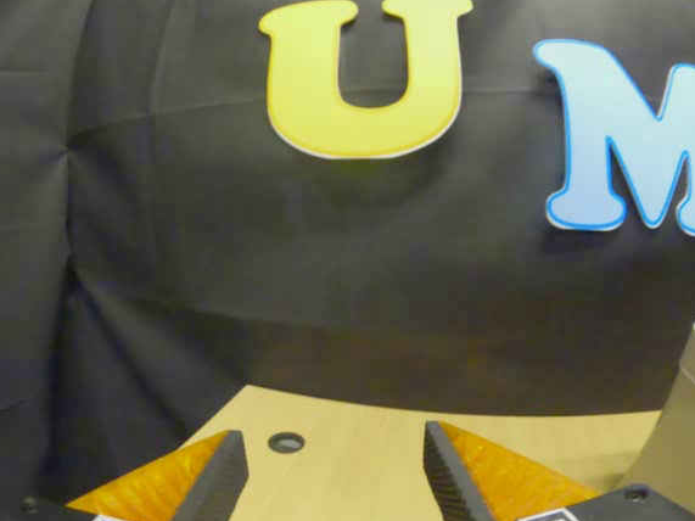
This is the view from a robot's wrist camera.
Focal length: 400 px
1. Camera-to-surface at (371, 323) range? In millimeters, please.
607
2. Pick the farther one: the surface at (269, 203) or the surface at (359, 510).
surface at (269, 203)
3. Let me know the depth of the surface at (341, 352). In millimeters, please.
633
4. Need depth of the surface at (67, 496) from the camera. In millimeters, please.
558
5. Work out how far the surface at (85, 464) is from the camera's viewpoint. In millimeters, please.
655
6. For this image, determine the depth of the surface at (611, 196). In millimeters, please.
455
